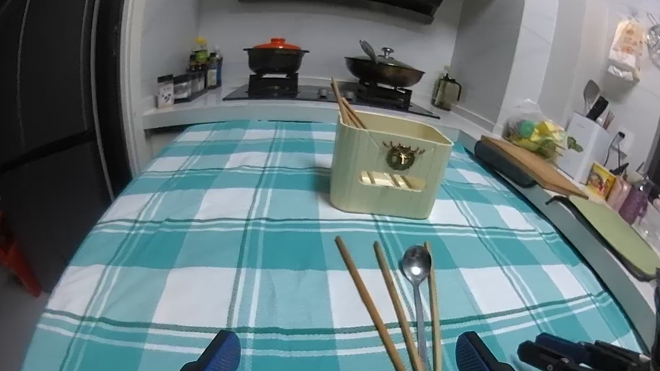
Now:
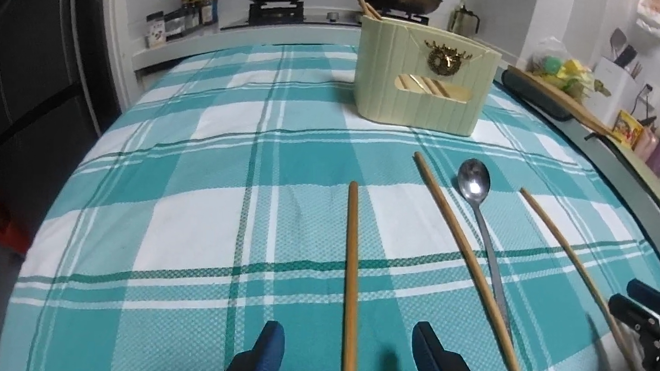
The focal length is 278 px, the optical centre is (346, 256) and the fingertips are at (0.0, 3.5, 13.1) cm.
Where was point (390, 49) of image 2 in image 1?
[354, 151]
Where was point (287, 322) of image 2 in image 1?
[259, 367]
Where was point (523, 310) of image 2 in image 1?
[444, 366]
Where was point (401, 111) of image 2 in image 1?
[365, 201]
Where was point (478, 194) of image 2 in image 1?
[419, 275]
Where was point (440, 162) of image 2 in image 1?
[392, 247]
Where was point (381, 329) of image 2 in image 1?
out of view
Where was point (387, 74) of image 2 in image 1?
[352, 171]
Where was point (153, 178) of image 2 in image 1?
[165, 250]
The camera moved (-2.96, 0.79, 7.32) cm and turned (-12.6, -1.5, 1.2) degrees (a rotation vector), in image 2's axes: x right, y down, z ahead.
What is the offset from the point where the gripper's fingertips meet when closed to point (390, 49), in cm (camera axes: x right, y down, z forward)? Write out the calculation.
In image 1: (354, 151)
Lens distortion: too large to triangulate
Estimated depth ≈ 22.6 cm
Right of the camera ≈ 4.5 cm
Down from the camera ≈ -21.3 cm
From the fingertips = (right, down, depth) - fingertips = (4.5, -21.3, 22.6) - (0.0, 3.5, 13.1) = (4.5, -24.8, 9.5) cm
Would closing now pinch that exact spot? no
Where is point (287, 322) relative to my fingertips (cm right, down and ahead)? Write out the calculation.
In image 1: (259, 367)
Lens distortion: too large to triangulate
Estimated depth ≈ 14.4 cm
Right of the camera ≈ -3.2 cm
Down from the camera ≈ 3.5 cm
From the fingertips = (right, down, depth) - fingertips = (-3.2, 3.5, 14.4) - (0.0, 3.5, 13.1) = (-3.2, 0.0, 1.3) cm
Would closing now pinch that exact spot? maybe
